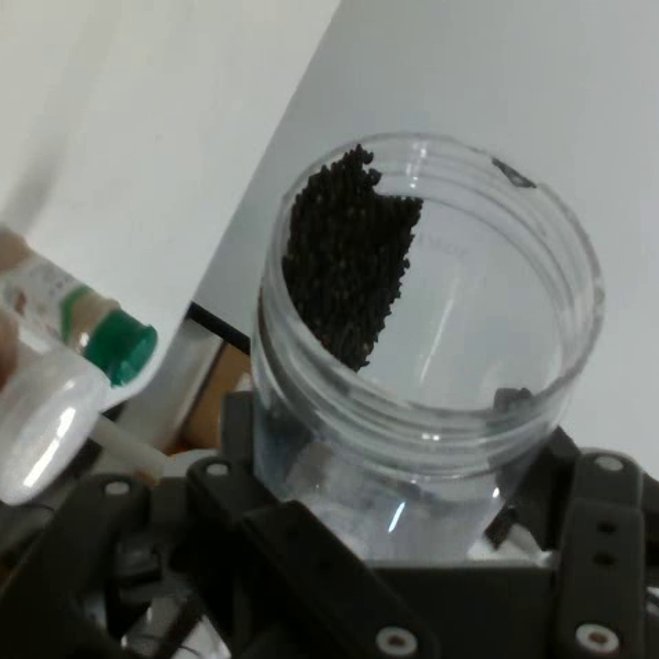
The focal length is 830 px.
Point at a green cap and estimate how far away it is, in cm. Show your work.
Position in the image: (121, 346)
Opposite edges: (100, 325), (143, 366)
Apparent span = sqrt((143 - 100)**2 + (366 - 325)**2) = 59 px
Real span ~ 3.2 cm
Depth = focal length * real span / apparent span = 830 * 3.2 / 59 = 45.0 cm
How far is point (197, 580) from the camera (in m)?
0.14
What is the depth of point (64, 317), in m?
0.43
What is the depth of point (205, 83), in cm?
57.2
